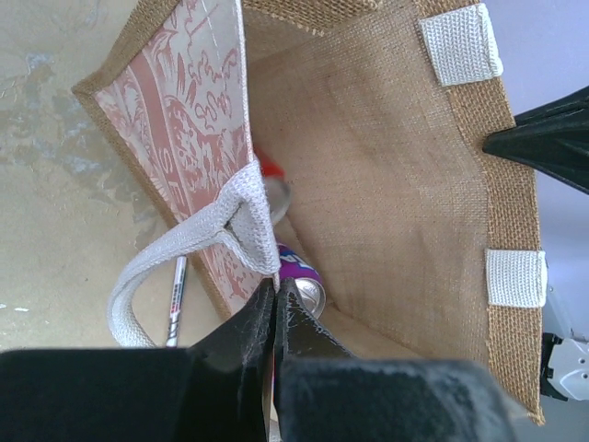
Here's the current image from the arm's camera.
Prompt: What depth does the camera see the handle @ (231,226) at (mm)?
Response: Approximately 137 mm.

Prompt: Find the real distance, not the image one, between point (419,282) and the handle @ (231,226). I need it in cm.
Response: Approximately 21.4 cm.

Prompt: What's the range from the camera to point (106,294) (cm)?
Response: Approximately 34.4 cm.

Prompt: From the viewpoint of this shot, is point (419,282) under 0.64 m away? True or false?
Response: True.

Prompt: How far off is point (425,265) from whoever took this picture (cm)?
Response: Approximately 29.4 cm.

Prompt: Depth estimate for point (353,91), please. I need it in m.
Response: Approximately 0.259 m.

